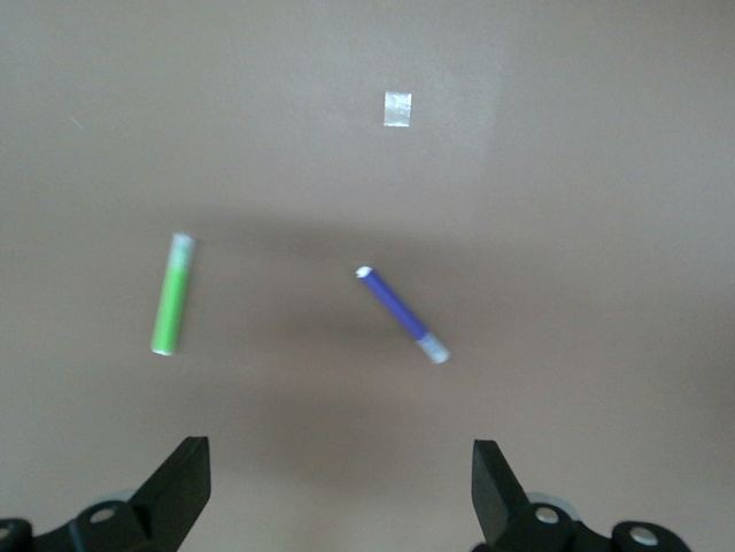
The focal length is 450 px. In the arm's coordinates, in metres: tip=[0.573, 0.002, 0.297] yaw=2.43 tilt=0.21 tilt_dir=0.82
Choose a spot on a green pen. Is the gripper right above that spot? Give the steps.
Green pen: at (164, 339)
Spot straight below the gripper: (362, 256)
Offset right in the picture ~ -0.210 m
Offset up in the picture ~ -0.082 m
Picture right, in the arm's axes = (cos(yaw), sin(yaw)) = (cos(2.43), sin(2.43)) = (-0.757, 0.653)
Picture up, in the arm's axes = (-sin(yaw), cos(yaw)) = (-0.653, -0.757)
Move = offset right * picture right + offset up * picture up = -0.210 * (-0.757, 0.653) + (-0.082) * (-0.653, -0.757) = (0.213, -0.075) m
Goal = tip + move = (0.573, 0.002) + (0.213, -0.075) = (0.786, -0.073) m
Length of the move = sqrt(0.213**2 + (-0.075)**2) = 0.226 m
Lined up (within 0.02 m)? 0.226 >= 0.02, so no
